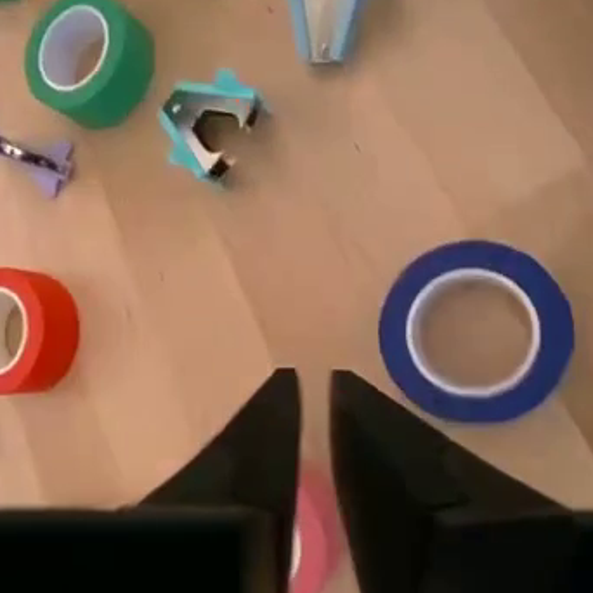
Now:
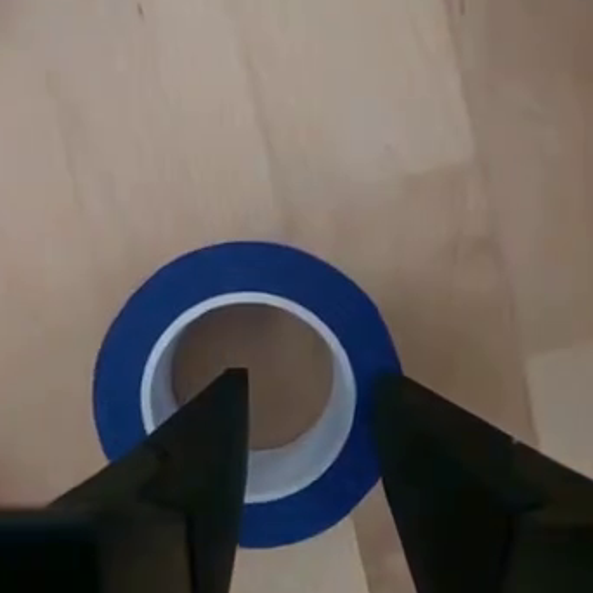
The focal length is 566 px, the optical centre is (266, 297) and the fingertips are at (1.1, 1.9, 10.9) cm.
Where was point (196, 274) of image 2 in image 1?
[422, 270]
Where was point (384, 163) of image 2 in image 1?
[523, 183]
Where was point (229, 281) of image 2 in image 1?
[442, 268]
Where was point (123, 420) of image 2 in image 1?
[401, 363]
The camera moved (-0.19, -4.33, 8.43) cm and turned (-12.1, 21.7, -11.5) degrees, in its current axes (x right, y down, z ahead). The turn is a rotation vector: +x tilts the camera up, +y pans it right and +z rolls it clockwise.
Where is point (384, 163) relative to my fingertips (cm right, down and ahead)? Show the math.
In image 1: (523, 183)
Lens distortion: small
With the camera's turn undone = (523, 183) rotated by (12.1, -21.7, 11.5) degrees = (329, 101)
Parallax in y = 101 - 163 = -62 px
Pixels from centre = 101 - 297 = -196 px
Depth = (focal length * move down - pixels from centre * move ahead) / parallax = (566 * (-4.33) - (-196) * 8.43) / (-62) = (-2450.78 - (-1652.28)) / (-62) = -798.5 / (-62) = 12.9 cm
Right of the camera = (x - centre x) * depth / focal length = (384 - 266) * 12.9 / 566 = 2.7 cm
Down from the camera = (y - centre y) * depth / focal length = (163 - 297) * 12.9 / 566 = -3.1 cm
Offset = (right, down, depth) - fingertips = (2.7, -3.1, 12.9) - (1.1, 1.9, 10.9) = (1.6, -5.0, 2.0) cm
Between the fingers? no
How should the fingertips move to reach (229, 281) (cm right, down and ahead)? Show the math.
In image 1: (442, 268)
Lens distortion: small
With the camera's turn undone = (442, 268) rotated by (12.1, -21.7, 11.5) degrees = (239, 163)
Parallax in y = 163 - 281 = -118 px
Pixels from centre = 163 - 297 = -134 px
Depth = (focal length * move down - pixels from centre * move ahead) / parallax = (566 * (-4.33) - (-134) * 8.43) / (-118) = (-2450.78 - (-1129.62)) / (-118) = -1321.16 / (-118) = 11.2 cm
Right of the camera = (x - centre x) * depth / focal length = (229 - 266) * 11.2 / 566 = -0.7 cm
Down from the camera = (y - centre y) * depth / focal length = (281 - 297) * 11.2 / 566 = -0.3 cm
Offset = (right, down, depth) - fingertips = (-0.7, -0.3, 11.2) - (1.1, 1.9, 10.9) = (-1.8, -2.2, 0.3) cm
Between the fingers? no
